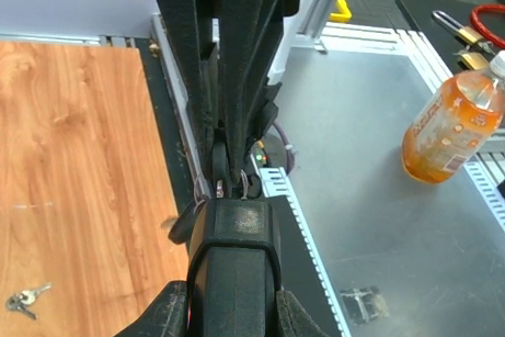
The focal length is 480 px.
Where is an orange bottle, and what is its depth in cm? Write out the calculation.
Location: (457, 122)
Endpoints: (437, 91), (486, 138)
Apparent span = √((486 - 437)² + (138 - 91)²) = 68 px
True span ≈ 9.3 cm
Distance = focal length · true span / apparent span = 480 · 9.3 / 68 = 65.6 cm
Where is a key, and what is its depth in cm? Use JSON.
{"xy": [27, 295], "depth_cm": 47.3}
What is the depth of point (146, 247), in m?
0.543
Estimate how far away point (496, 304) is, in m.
0.639
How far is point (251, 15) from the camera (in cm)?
16.3
